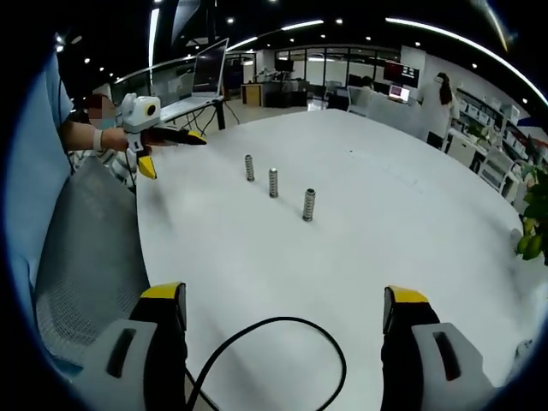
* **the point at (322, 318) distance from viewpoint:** 17.7 cm
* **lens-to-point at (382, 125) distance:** 84.6 cm
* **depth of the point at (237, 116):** 383.5 cm
